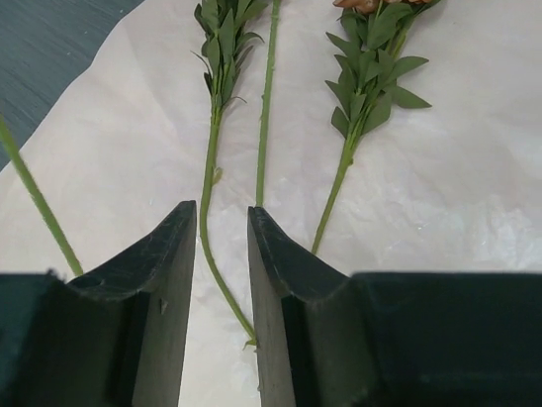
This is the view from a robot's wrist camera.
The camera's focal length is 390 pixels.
Prompt: If the robot picked up the leafy green stem seen at <272, 38>, which horizontal direction would it need to carry it to reach the paper seen at <441, 193>?
Response: right

Prompt: Which way does the leafy green stem seen at <272, 38> have to go in the picture to reach the paper seen at <441, 193>? Up or down?
Response: down

